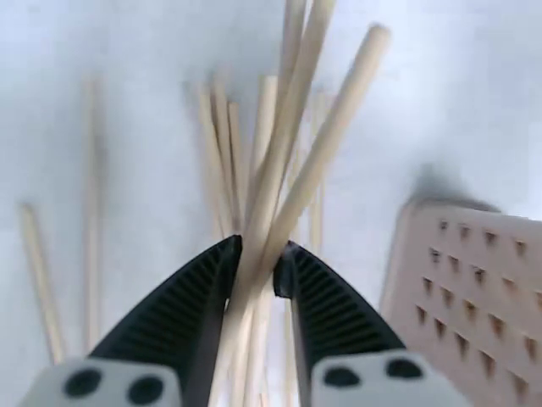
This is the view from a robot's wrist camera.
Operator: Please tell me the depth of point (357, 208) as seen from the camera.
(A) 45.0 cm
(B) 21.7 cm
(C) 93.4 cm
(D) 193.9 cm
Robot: B
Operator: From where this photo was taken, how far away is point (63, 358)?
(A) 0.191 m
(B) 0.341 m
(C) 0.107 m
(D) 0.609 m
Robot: A
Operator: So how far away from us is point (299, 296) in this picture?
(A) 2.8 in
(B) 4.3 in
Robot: B
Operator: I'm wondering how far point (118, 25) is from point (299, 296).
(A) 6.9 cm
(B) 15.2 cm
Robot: B
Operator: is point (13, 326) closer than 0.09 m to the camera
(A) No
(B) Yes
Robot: A
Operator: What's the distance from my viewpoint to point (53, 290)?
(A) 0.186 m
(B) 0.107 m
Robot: A
